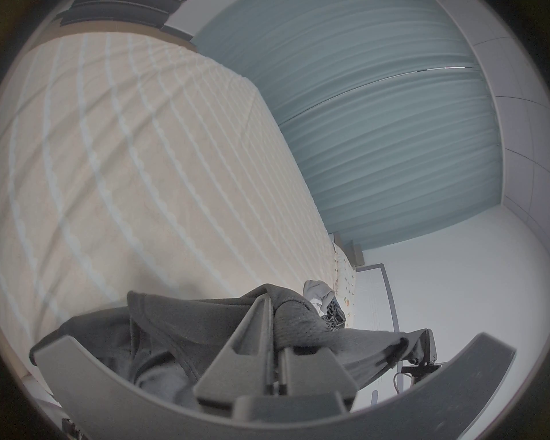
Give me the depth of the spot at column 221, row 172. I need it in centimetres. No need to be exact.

38 cm.

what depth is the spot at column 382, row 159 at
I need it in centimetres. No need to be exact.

115 cm.

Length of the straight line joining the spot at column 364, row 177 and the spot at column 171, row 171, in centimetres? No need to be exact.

153 cm.

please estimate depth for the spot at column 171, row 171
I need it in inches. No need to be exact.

10 in.

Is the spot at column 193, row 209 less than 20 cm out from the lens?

No.

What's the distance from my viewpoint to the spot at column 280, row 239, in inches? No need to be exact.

22 in.

